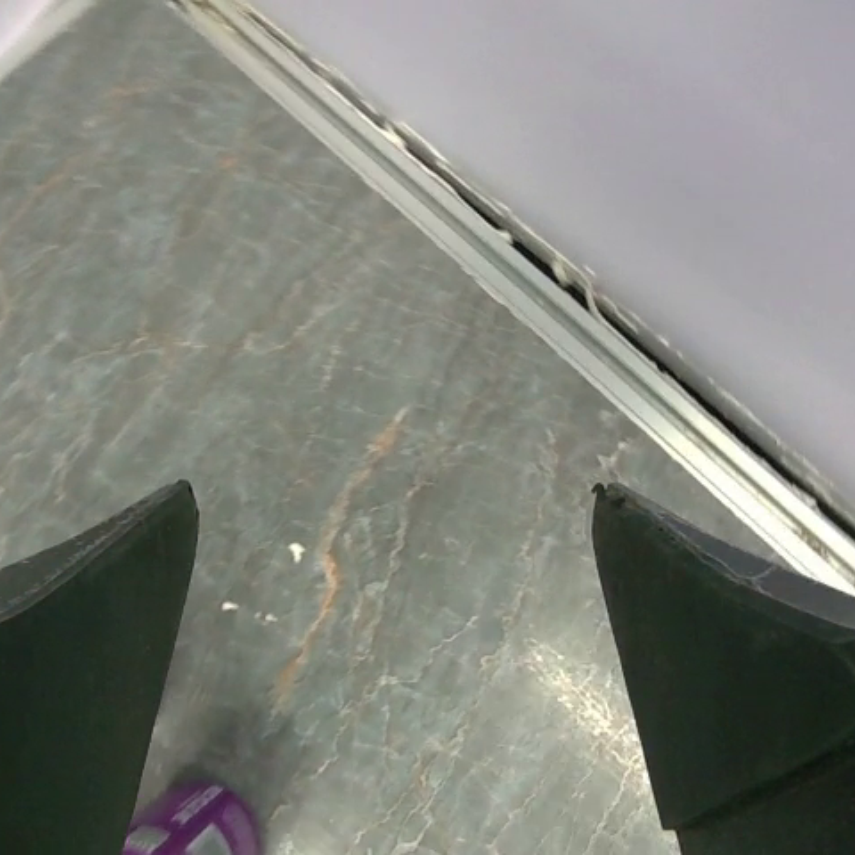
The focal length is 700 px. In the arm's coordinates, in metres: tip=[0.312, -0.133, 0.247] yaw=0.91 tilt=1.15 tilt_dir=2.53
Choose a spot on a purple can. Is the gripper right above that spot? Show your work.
Purple can: pixel (200, 818)
Spot straight below the gripper: (441, 573)
Error right in the picture ≈ -0.111 m
Error up in the picture ≈ -0.113 m
Picture right, in the arm's axes = (cos(yaw), sin(yaw)) = (cos(0.91), sin(0.91)) = (0.614, 0.790)
Picture up, in the arm's axes = (-sin(yaw), cos(yaw)) = (-0.790, 0.614)
Move = error right × picture right + error up × picture up = -0.111 × (0.614, 0.790) + (-0.113) × (-0.790, 0.614) = (0.021, -0.157) m
Goal = tip + move = (0.312, -0.133) + (0.021, -0.157) = (0.333, -0.290) m
Distance to move = √(0.021² + (-0.157)²) = 0.158 m
Lined up (within 0.02 m)? 0.158 ≥ 0.02, so no
